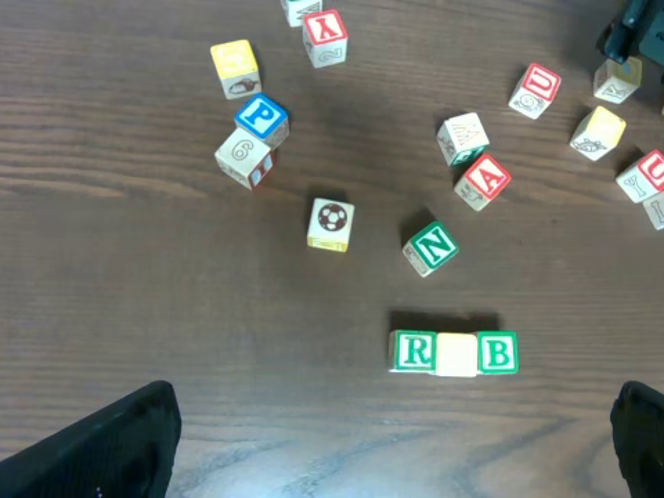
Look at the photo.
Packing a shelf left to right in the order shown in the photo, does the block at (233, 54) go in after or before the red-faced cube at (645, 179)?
before
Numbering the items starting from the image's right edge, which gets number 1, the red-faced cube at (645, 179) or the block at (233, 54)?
the red-faced cube
